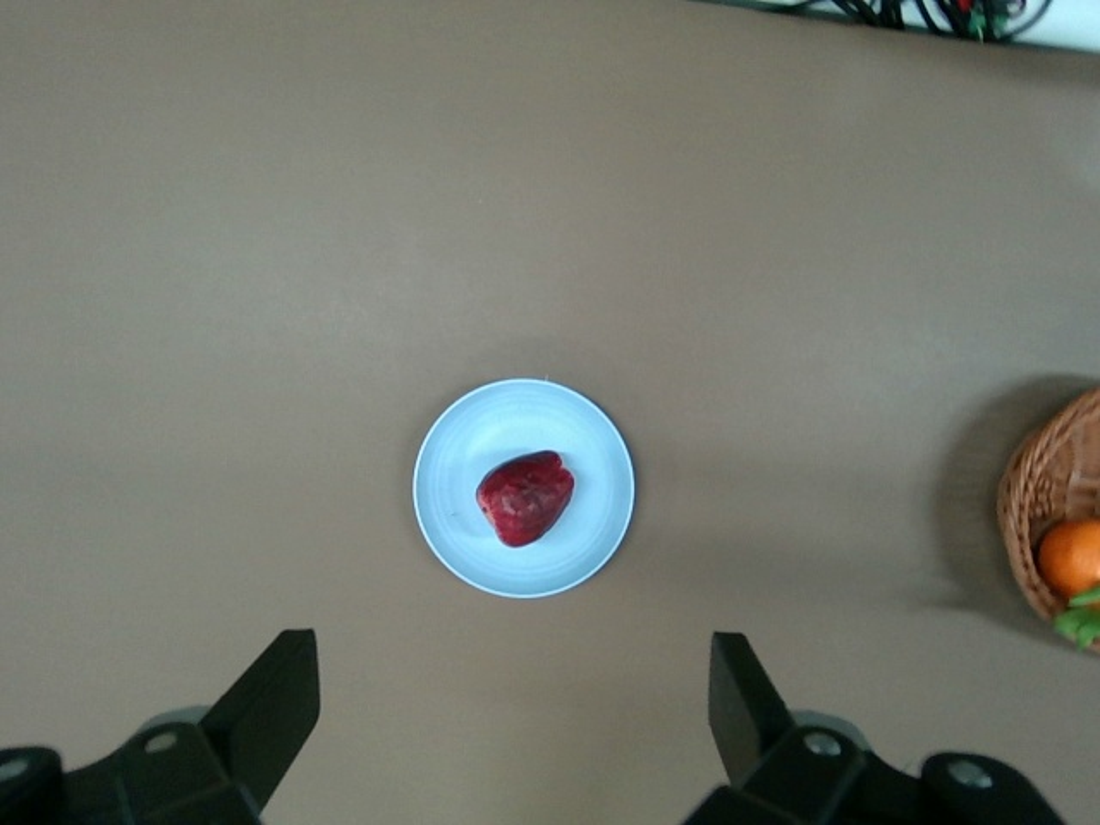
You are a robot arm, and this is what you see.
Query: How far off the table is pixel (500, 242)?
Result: 0.0 cm
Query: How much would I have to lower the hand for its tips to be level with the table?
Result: 46.0 cm
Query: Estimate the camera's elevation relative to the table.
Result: 61.9 cm
